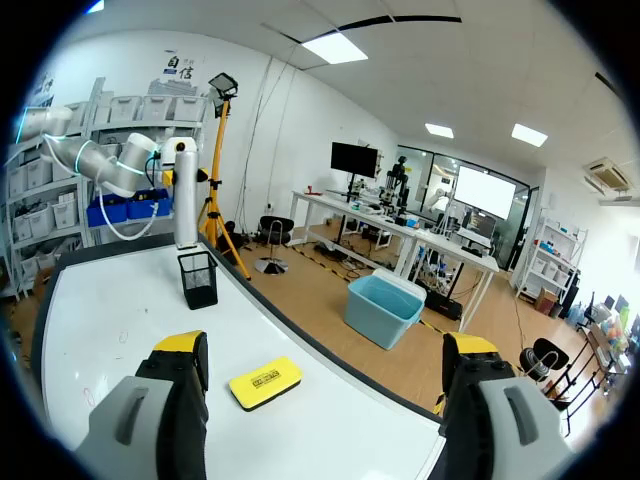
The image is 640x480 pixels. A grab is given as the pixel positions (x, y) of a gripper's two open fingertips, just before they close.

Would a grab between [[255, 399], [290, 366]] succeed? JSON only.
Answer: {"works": false, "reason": "finger_hits_object"}

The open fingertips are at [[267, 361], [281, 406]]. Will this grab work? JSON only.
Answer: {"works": true}

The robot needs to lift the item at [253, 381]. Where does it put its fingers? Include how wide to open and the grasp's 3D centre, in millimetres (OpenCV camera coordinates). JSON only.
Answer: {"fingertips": [[248, 369], [287, 403]], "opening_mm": 85, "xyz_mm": [-88, 214, 258]}

